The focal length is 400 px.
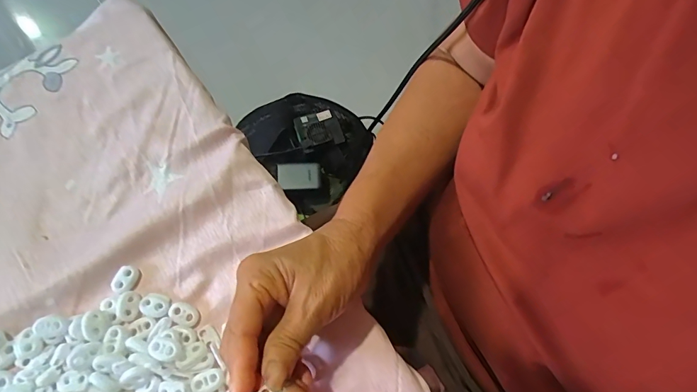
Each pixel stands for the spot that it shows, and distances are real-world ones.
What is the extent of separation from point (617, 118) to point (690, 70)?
34 millimetres

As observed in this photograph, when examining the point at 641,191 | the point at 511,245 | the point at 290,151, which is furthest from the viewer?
the point at 290,151

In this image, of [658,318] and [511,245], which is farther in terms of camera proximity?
[511,245]

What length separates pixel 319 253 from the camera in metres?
0.27

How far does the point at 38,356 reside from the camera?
28.9cm

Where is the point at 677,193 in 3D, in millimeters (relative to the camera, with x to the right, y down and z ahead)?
(146, -1, 177)

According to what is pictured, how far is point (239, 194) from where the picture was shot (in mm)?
342

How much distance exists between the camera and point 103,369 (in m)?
0.28

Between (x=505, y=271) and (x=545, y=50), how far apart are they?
0.473ft

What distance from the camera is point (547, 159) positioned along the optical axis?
0.23m

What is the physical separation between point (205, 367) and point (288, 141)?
0.48 meters

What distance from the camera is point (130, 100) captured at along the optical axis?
36.9cm

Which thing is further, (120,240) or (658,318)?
(120,240)

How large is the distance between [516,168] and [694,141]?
91 millimetres

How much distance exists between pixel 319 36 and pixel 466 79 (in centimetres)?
112.4

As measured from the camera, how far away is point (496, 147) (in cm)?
25.7

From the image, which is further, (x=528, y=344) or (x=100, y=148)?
(x=100, y=148)

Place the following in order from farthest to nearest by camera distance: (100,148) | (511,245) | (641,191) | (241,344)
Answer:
1. (100,148)
2. (511,245)
3. (241,344)
4. (641,191)

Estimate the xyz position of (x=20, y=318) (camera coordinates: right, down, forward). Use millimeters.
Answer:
(-246, 92, 300)

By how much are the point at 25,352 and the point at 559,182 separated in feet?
1.24

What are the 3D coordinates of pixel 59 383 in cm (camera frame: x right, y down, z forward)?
(-20.1, 13.0, 27.8)

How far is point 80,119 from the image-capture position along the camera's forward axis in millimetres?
365

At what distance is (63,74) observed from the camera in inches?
14.86
